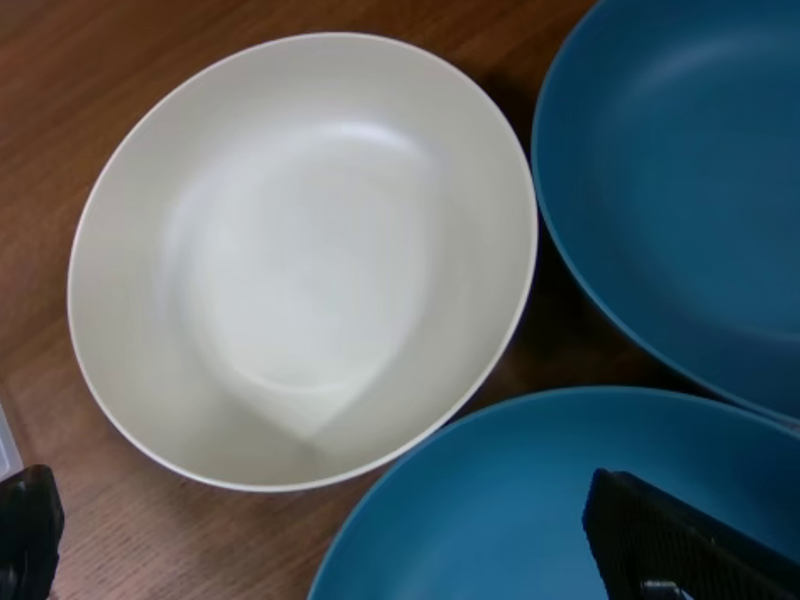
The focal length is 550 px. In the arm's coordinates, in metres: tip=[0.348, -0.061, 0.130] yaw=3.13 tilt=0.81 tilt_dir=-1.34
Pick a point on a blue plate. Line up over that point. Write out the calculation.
Blue plate: pixel (465, 529)
Spot straight below the gripper: (412, 494)
Error right in the picture ~ 0.015 m
Error up in the picture ~ -0.012 m
Picture right, in the arm's axes = (cos(yaw), sin(yaw)) = (cos(3.13), sin(3.13)) = (-1.000, 0.012)
Picture up, in the arm's axes = (-sin(yaw), cos(yaw)) = (-0.012, -1.000)
Move = error right * picture right + error up * picture up = 0.015 * (-1.000, 0.012) + (-0.012) * (-0.012, -1.000) = (-0.015, 0.012) m
Target = tip + move = (0.348, -0.061) + (-0.015, 0.012) = (0.333, -0.049) m
Length of the move = sqrt((-0.015)**2 + 0.012**2) = 0.019 m
Already lined up (within 0.02 m)? 0.019 < 0.02, so yes
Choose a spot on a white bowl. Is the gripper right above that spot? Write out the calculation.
White bowl: pixel (305, 238)
Spot straight below the gripper: (412, 494)
Error right in the picture ~ -0.054 m
Error up in the picture ~ 0.120 m
Picture right, in the arm's axes = (cos(yaw), sin(yaw)) = (cos(3.13), sin(3.13)) = (-1.000, 0.012)
Picture up, in the arm's axes = (-sin(yaw), cos(yaw)) = (-0.012, -1.000)
Move = error right * picture right + error up * picture up = -0.054 * (-1.000, 0.012) + 0.120 * (-0.012, -1.000) = (0.053, -0.121) m
Target = tip + move = (0.348, -0.061) + (0.053, -0.121) = (0.401, -0.182) m
Length of the move = sqrt(0.053**2 + (-0.121)**2) = 0.132 m
Lined up (within 0.02 m)? 0.132 >= 0.02, so no
